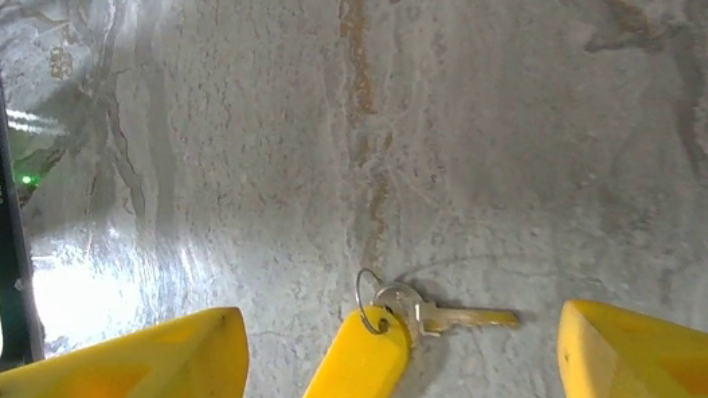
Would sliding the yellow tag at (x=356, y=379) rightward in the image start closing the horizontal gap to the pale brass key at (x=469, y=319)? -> yes
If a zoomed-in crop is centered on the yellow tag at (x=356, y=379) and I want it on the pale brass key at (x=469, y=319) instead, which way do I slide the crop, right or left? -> right
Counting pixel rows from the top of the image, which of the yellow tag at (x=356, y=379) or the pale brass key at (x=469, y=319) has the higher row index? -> the yellow tag
